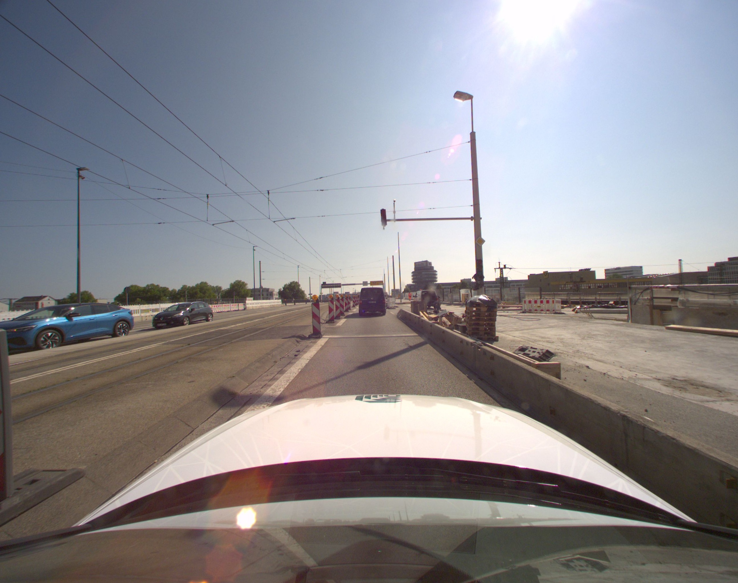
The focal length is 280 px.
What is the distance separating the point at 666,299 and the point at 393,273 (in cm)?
4709

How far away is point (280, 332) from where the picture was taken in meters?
10.3

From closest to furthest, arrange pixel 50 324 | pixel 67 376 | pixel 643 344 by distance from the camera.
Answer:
pixel 67 376
pixel 643 344
pixel 50 324

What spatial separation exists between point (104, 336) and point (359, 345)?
11366 mm

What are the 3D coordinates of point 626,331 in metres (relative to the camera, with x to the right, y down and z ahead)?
(8.22, 1.34, 8.98)

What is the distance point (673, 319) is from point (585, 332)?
4108 mm

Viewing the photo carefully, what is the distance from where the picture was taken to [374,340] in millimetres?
8886

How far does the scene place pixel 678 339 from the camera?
24.8ft

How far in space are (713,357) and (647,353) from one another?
1002mm

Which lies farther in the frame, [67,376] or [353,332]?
[353,332]

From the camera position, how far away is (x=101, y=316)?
11435mm

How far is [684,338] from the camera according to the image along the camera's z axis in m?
7.55

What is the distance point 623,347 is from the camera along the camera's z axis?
7094 mm

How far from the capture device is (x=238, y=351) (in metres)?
6.86

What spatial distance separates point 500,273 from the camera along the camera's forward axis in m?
44.2

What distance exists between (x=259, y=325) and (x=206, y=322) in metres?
6.02

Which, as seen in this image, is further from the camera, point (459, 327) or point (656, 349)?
point (459, 327)

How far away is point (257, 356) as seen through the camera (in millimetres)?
6261

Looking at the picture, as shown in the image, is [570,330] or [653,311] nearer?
[570,330]

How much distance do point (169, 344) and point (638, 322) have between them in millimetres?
17815

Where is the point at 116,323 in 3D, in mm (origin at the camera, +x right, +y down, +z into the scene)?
(-11294, 1439, 12106)

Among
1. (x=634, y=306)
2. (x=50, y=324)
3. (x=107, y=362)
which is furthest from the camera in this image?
(x=634, y=306)

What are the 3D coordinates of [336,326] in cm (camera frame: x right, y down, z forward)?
(-174, 170, 1283)
